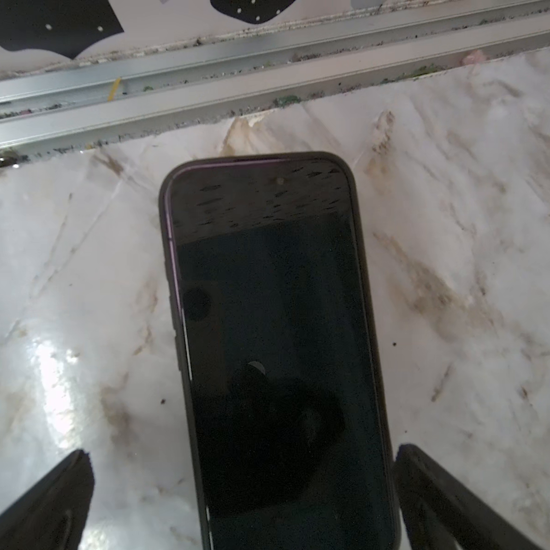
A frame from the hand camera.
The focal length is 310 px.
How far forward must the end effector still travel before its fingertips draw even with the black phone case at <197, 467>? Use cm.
1.2 centimetres.
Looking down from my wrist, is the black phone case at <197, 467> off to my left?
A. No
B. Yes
B. Yes
